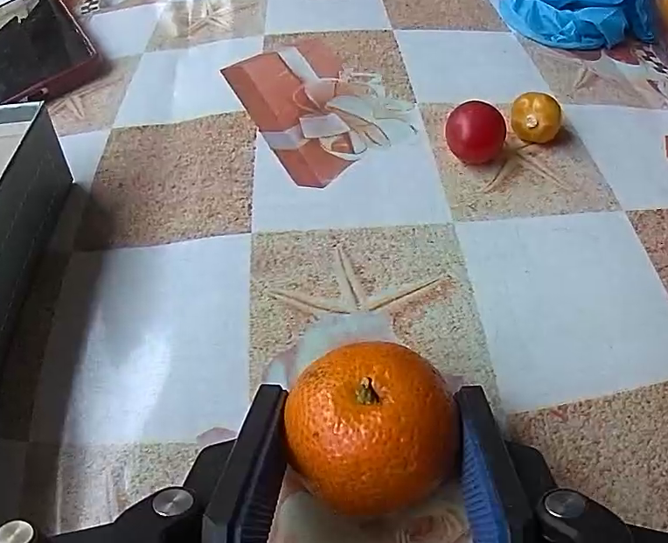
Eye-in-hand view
- Let me know whether point <74, 38> is farther from the camera than 10 cm. Answer yes or no.
- Yes.
- Judging from the image, how far is point <94, 277> from point <102, 81>? Give it in cm.
- About 12.4 cm.
- Which of point <102, 81> and point <34, 108> is at the greater distance from the camera?
- Point <102, 81>.
